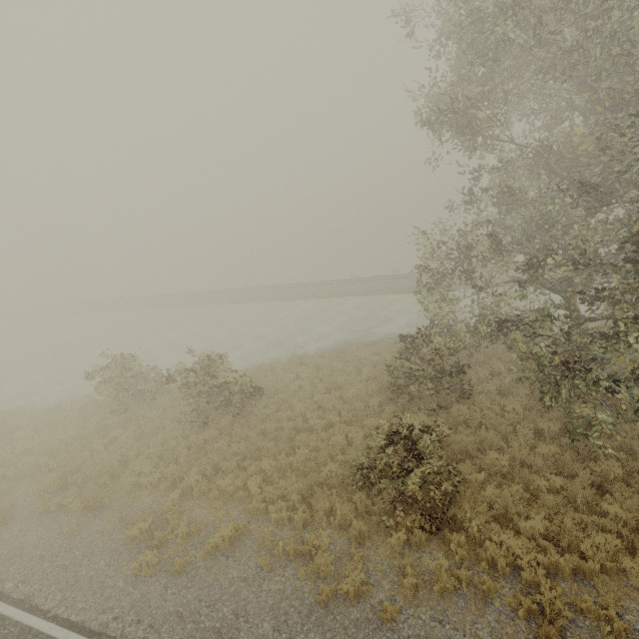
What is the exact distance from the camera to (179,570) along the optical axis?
307 inches

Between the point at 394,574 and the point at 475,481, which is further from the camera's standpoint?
the point at 475,481

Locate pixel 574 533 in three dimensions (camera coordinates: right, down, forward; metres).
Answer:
(5.51, 4.63, 6.91)

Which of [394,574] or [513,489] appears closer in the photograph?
[394,574]

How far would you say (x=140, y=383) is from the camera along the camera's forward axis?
15.8m

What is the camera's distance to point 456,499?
28.7ft

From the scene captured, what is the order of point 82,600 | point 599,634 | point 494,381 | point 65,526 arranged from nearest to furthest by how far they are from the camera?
point 599,634 → point 82,600 → point 65,526 → point 494,381

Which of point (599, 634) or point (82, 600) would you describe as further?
point (82, 600)

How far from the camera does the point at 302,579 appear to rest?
7.23 m

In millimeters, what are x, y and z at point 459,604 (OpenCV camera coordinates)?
(2778, 5646, 6328)

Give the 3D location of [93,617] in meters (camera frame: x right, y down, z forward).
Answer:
(-5.04, 6.65, 7.12)

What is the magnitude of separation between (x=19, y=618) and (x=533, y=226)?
1761cm

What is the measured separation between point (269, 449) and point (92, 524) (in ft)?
18.3

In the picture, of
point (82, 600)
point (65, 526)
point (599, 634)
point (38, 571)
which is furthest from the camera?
point (65, 526)

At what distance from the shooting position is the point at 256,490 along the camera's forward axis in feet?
31.7

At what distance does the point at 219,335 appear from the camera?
27203mm

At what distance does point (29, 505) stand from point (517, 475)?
14.8 meters

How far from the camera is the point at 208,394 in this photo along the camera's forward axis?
13.7 meters

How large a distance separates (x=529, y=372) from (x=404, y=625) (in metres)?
7.57

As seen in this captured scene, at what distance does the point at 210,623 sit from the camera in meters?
6.69
